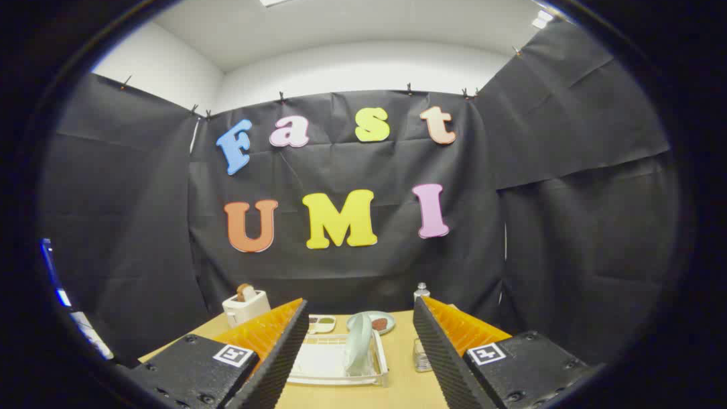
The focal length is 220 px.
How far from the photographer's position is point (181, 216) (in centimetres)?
86.2

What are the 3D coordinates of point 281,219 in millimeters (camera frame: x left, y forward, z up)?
(397, 988, -80)

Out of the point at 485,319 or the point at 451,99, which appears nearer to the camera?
the point at 485,319

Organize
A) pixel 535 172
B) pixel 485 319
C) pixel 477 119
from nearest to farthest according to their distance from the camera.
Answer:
pixel 535 172 < pixel 485 319 < pixel 477 119

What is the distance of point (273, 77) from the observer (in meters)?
1.172

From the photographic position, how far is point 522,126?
0.712 metres

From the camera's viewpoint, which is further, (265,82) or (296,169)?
(265,82)

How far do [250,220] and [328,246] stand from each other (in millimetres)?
428

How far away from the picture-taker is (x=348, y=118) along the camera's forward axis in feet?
3.489

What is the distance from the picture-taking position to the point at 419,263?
97.9 cm

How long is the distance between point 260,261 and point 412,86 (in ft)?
4.670

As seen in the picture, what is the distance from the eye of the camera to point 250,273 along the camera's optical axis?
938 millimetres

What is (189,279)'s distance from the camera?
2.631 feet

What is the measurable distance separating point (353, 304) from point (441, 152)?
3.234 feet

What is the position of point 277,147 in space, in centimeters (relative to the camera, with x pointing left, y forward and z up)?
(44.6, 103.4, 34.5)

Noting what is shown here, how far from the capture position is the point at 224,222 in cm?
97.7

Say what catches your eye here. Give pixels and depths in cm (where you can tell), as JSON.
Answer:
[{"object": "rack", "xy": [329, 365], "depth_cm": 43.9}, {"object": "plate", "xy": [358, 351]}, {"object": "small dish", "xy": [378, 322], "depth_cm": 72.8}, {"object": "wire basket", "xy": [422, 357]}, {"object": "toaster", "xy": [245, 304], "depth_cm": 61.7}]

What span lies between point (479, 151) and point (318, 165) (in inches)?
33.82
